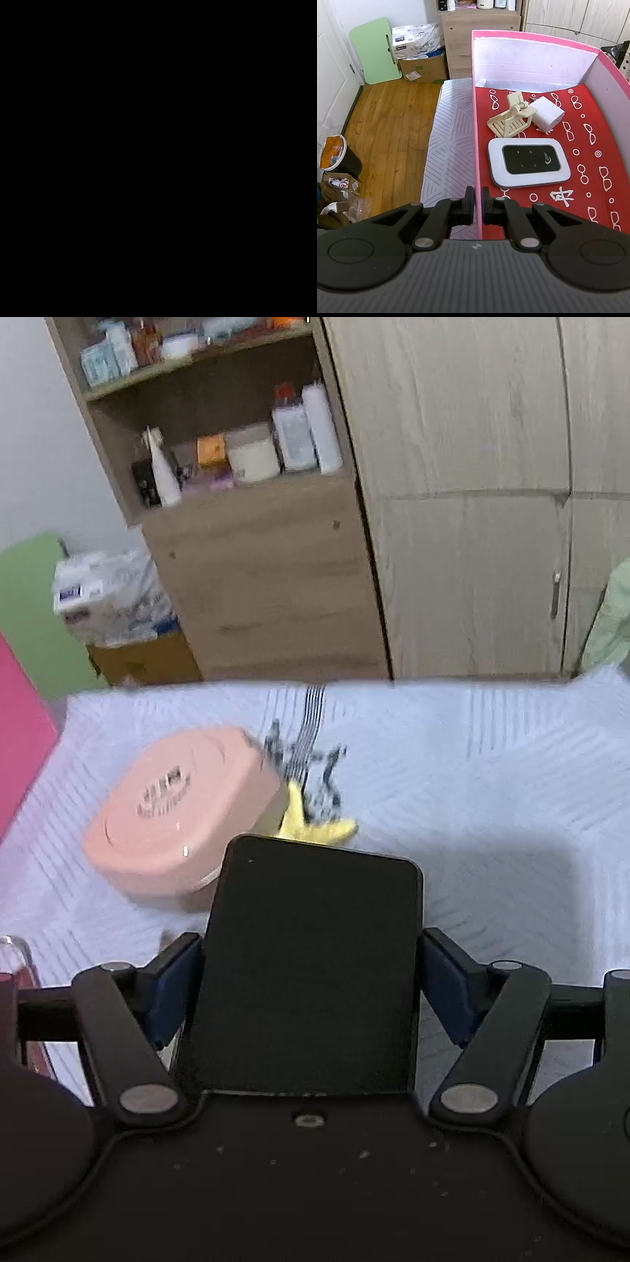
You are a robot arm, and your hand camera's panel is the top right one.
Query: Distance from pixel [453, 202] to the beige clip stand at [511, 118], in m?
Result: Approximately 0.128 metres.
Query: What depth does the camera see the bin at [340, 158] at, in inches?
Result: Looks like 29.3 inches.
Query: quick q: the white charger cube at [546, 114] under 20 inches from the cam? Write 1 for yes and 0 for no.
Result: 1
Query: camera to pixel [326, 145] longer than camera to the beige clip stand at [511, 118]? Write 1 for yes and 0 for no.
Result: 1
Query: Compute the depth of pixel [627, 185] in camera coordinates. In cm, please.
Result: Estimated at 16.4 centimetres.
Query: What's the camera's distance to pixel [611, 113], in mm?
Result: The camera is 196 millimetres from pixel [611, 113].
